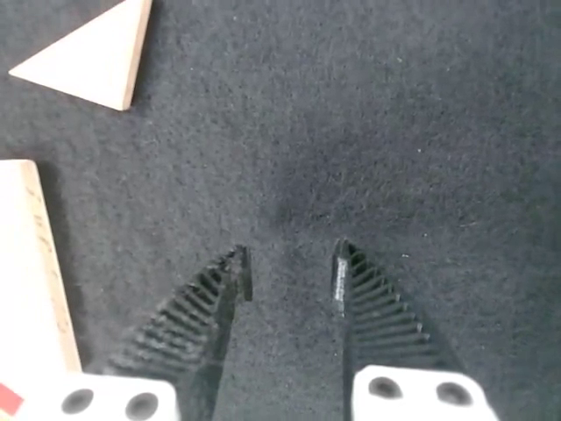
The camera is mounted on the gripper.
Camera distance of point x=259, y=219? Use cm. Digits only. 13.1
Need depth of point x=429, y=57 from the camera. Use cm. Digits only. 11.6
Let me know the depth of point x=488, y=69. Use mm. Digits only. 115
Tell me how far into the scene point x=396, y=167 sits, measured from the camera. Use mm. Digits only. 124
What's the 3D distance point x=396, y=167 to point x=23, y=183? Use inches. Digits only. 4.6
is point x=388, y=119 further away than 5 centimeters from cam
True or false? true
